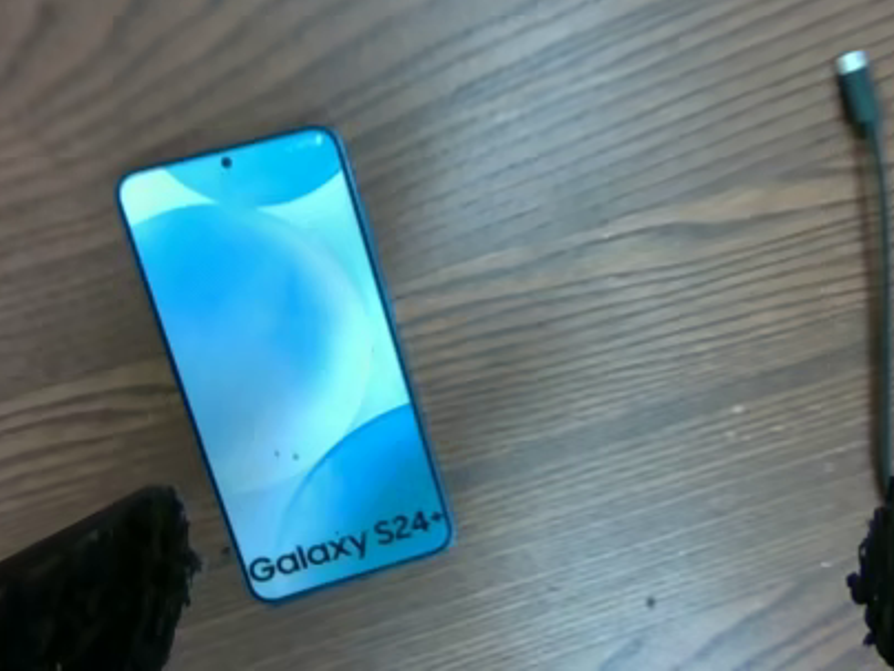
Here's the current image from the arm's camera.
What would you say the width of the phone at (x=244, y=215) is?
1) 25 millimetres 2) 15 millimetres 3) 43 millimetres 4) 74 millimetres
4
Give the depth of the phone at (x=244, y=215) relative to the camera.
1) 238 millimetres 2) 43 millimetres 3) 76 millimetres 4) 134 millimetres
1
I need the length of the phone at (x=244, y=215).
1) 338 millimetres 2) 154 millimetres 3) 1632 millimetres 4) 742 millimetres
2
